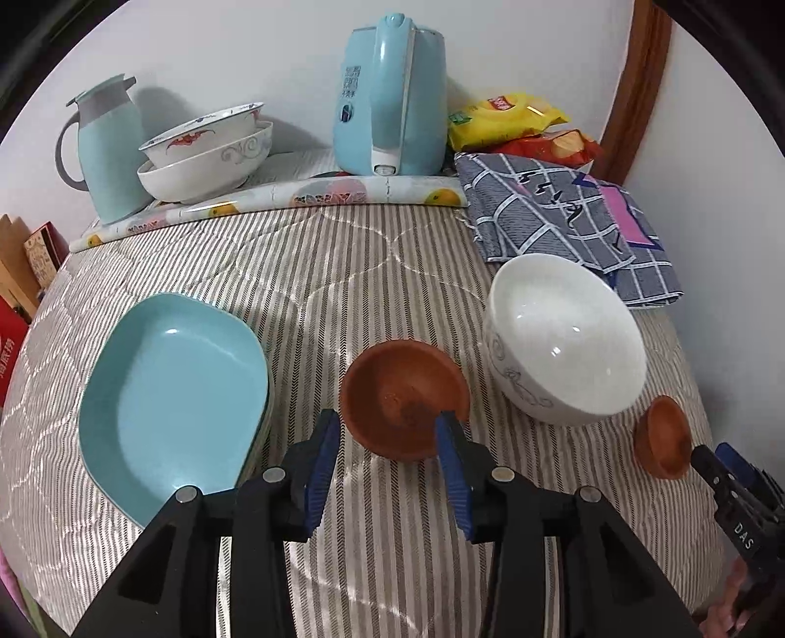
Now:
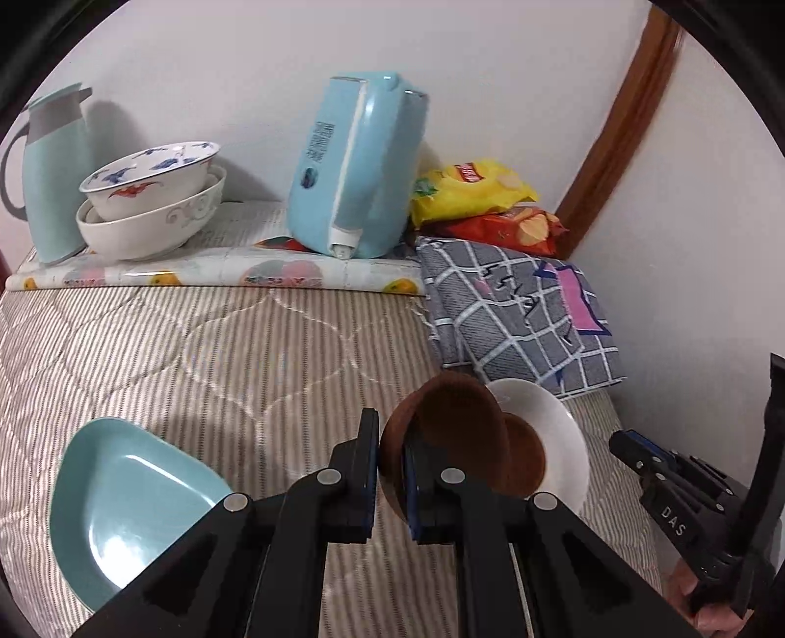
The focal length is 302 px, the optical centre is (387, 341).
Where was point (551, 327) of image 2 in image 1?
[597, 234]
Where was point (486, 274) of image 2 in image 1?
[523, 180]
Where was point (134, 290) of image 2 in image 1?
[193, 224]
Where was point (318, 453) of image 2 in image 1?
[355, 330]
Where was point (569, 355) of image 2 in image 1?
[620, 261]
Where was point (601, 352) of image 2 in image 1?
[654, 265]
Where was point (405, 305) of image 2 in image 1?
[449, 215]
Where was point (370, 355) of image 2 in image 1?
[413, 252]
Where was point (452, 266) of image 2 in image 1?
[486, 169]
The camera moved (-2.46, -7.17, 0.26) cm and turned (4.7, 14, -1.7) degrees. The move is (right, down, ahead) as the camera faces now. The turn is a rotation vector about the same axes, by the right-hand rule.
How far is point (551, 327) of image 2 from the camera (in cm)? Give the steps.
Same point in image 1: (597, 234)
Lens distortion: too large to triangulate
Estimated depth ~ 31.1 cm
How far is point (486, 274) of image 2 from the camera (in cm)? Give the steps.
Same point in image 1: (523, 180)
Lens distortion: too large to triangulate
Estimated depth ~ 29.5 cm
